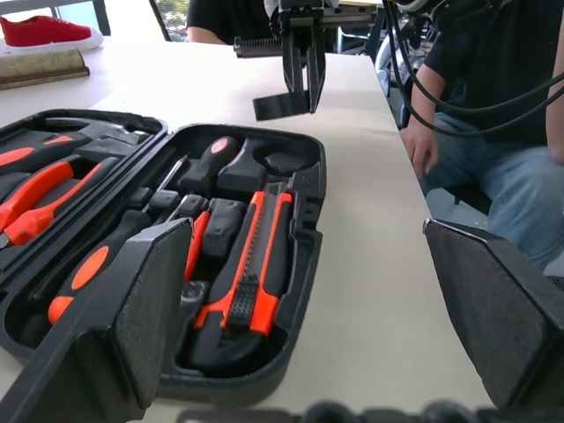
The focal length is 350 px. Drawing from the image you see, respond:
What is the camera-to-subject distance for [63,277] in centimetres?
18.8

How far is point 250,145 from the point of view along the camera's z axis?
31.3 centimetres

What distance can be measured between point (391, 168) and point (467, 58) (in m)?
0.658

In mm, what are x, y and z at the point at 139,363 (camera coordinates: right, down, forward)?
(-27, 29, 66)

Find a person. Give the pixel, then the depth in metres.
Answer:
[507,163], 0.822 metres

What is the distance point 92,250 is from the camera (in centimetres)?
19.6

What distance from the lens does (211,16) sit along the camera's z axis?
0.873 meters

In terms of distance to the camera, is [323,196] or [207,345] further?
[323,196]

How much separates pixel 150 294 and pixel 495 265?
7.2 centimetres

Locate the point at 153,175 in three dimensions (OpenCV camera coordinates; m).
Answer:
(-0.100, -0.029, 0.273)

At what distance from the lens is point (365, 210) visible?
28.2 cm

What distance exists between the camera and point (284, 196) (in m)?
0.253

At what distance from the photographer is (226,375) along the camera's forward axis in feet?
0.499

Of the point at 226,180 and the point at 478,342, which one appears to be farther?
the point at 226,180

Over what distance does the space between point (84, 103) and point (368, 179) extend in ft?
1.246

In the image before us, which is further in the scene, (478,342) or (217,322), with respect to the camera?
(217,322)

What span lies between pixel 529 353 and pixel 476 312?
0.63 inches

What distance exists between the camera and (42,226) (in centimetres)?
21.0
